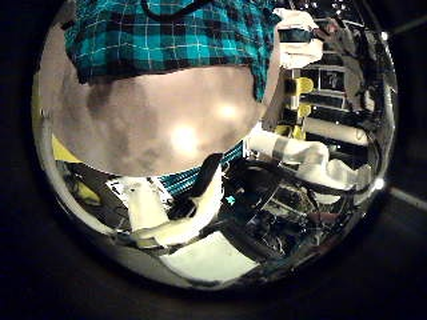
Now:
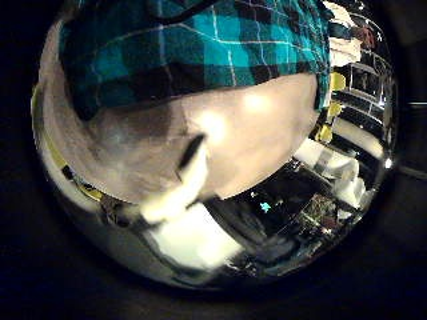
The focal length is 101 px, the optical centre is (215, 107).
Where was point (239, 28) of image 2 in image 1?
[159, 41]
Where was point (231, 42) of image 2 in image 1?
[154, 49]
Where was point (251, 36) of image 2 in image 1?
[167, 44]
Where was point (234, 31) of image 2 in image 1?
[156, 43]
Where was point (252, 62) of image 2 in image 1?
[166, 58]
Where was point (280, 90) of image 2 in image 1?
[197, 76]
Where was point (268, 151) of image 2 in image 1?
[199, 126]
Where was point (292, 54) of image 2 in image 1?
[205, 51]
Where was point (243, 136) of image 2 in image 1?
[167, 106]
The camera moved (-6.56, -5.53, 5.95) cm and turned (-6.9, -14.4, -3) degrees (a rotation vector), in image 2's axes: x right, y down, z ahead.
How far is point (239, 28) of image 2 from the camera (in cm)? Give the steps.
Match in image 1: (159, 41)
Lens distortion: too large to triangulate
Depth ≈ 6.6 cm
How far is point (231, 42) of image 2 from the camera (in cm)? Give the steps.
Match in image 1: (154, 49)
Lens distortion: too large to triangulate
Depth ≈ 6.7 cm
